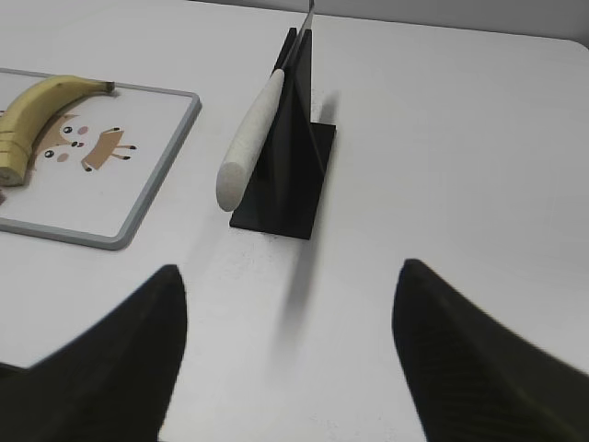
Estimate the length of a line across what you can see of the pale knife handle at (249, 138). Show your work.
Physical span: about 1.8 cm
Edge pixels: (237, 133), (262, 144)
Span in the image = sqrt((262 - 237)^2 + (144 - 133)^2) = 27 px
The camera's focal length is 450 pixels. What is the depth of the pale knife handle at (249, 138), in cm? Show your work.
Distance = focal length * physical span / span in the image = 450 * 1.8 / 27 = 30.0 cm
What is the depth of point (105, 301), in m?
0.385
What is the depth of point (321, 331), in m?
0.366
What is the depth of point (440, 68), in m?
0.577
